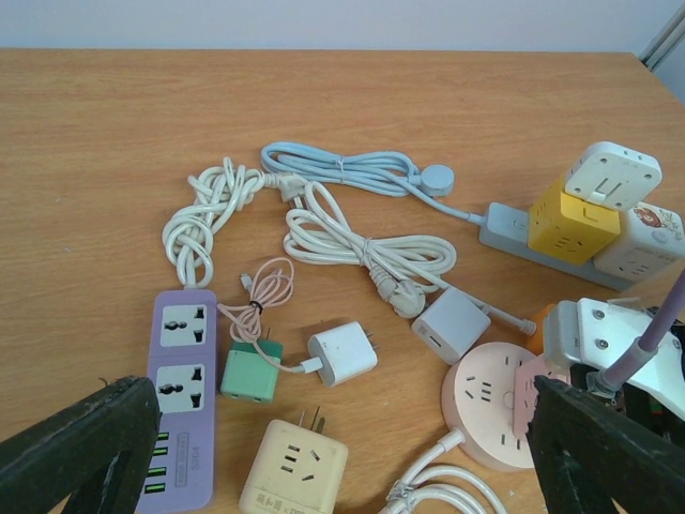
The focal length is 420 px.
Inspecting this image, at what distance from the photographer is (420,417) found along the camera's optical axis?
1.149ft

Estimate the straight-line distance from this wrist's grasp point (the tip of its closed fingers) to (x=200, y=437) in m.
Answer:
0.235

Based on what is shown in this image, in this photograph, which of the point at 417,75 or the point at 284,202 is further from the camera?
the point at 417,75

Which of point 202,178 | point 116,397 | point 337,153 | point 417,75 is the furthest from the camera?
point 417,75

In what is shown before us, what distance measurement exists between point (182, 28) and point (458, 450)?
58.4 centimetres

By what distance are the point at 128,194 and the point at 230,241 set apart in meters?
0.118

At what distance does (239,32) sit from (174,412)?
495 millimetres

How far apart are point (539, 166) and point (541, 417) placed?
531mm

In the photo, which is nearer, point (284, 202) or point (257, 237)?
point (257, 237)

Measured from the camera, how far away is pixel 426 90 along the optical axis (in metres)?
0.597

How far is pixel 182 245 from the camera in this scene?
1.271 ft

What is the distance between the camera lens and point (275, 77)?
0.559 meters

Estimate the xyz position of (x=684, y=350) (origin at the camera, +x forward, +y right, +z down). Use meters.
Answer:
(0.250, 0.208, 0.058)

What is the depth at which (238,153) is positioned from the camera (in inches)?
18.71

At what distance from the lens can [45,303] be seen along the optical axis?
1.149 feet

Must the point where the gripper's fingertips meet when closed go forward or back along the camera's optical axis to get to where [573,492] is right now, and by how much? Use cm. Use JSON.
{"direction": "back", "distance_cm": 1.7}

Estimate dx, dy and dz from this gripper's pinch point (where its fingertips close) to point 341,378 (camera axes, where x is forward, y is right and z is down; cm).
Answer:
(23.5, 0.2, 6.4)

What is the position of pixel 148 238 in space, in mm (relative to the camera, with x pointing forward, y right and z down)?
(399, -183, -15)

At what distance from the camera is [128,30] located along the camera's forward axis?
530mm

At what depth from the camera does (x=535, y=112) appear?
24.02 inches

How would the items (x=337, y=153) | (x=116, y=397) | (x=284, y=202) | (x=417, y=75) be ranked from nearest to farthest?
(x=116, y=397) → (x=284, y=202) → (x=337, y=153) → (x=417, y=75)

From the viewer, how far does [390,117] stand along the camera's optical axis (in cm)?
55.2

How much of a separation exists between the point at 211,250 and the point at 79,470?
1.068 ft

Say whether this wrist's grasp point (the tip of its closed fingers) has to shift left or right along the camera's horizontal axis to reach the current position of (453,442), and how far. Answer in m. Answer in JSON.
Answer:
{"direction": "right", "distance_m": 0.090}

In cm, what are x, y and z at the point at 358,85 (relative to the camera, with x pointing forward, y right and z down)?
(57.8, 2.6, -23.3)

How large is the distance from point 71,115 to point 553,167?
594mm

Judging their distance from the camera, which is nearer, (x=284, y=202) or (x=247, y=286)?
(x=247, y=286)
